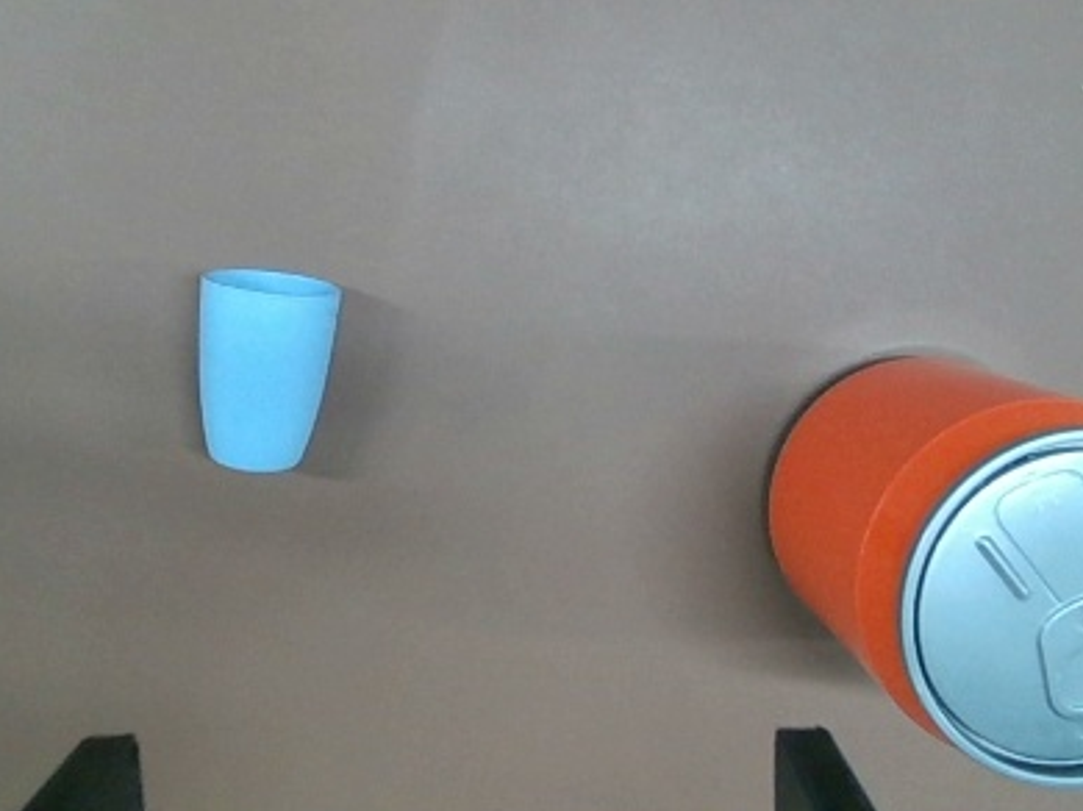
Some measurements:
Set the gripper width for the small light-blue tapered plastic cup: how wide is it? Approximately 7.0cm.
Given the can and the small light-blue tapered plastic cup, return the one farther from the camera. The small light-blue tapered plastic cup.
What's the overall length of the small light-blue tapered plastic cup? Approximately 12.1cm.
